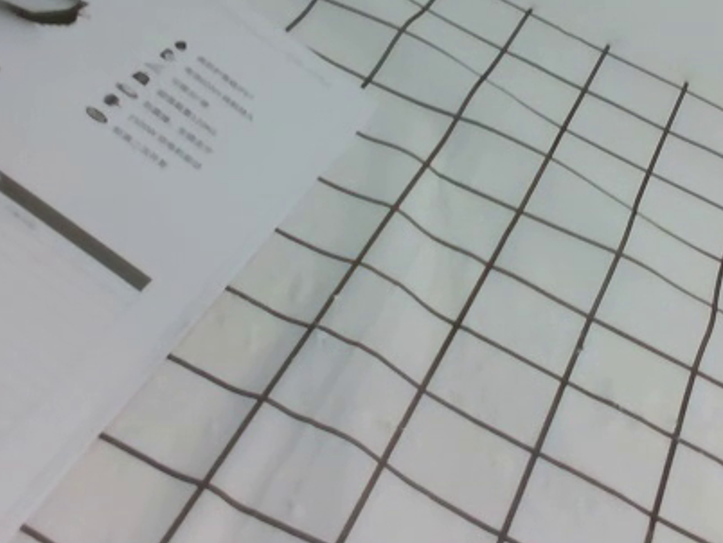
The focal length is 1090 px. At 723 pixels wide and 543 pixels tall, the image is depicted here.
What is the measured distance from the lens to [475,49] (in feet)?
1.852

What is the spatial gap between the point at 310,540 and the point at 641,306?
0.192 meters

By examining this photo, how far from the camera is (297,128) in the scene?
0.487 m

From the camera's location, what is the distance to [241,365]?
0.395 m

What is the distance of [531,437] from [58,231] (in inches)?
7.46

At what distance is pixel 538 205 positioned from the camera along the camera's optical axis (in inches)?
19.54

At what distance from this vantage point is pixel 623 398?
16.98 inches

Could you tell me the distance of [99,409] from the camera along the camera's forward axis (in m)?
0.368

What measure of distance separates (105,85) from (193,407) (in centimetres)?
15.5

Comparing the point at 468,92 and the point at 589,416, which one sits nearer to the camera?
the point at 589,416

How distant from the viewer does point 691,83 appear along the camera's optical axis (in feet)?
1.955

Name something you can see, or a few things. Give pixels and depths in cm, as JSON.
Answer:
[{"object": "book", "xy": [17, 205], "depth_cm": 40.4}]

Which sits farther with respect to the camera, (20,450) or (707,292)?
(707,292)

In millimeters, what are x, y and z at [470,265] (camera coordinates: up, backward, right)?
(3, -459, 46)

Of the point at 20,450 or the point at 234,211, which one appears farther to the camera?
the point at 234,211

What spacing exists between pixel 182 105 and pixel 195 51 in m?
0.038

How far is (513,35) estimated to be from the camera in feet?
1.909

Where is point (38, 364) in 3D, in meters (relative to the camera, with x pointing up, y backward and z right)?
(-0.030, -0.370, -0.106)
